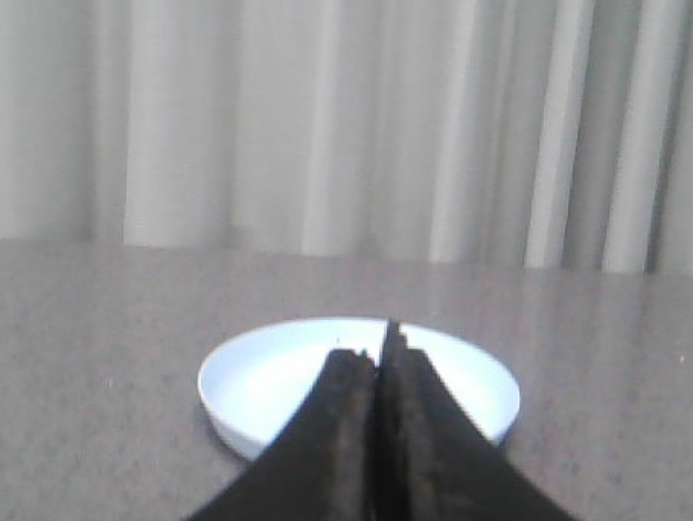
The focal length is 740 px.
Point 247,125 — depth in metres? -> From where the picture was taken, point 247,125 is about 0.745 m away.
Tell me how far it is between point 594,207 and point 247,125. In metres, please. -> The estimated distance from point 247,125 to point 594,207 is 0.375 m.
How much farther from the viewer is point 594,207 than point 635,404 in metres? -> The depth offset of point 594,207 relative to point 635,404 is 0.328 m.
